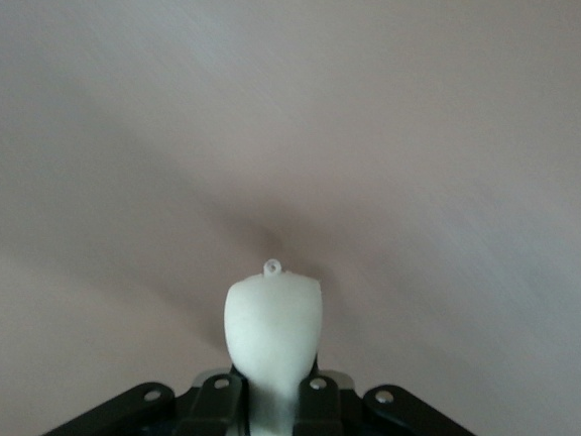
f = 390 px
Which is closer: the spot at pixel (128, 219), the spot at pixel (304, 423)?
The spot at pixel (304, 423).
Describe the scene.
A black gripper with visible screws reaches in from the bottom edge and has a smooth, rounded white object between its fingers. The object has a small ring-like loop at its tip. Behind it is a plain, blurry greyish-beige surface with soft shadows.
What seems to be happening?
Holding a small white object
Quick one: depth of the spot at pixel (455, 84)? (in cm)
15.2 cm or so.
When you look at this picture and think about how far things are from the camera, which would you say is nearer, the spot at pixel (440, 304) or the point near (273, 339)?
The point near (273, 339) is closer to the camera.
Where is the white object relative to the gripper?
The white object is between the two black gripper fingers, with its top sticking out past them.
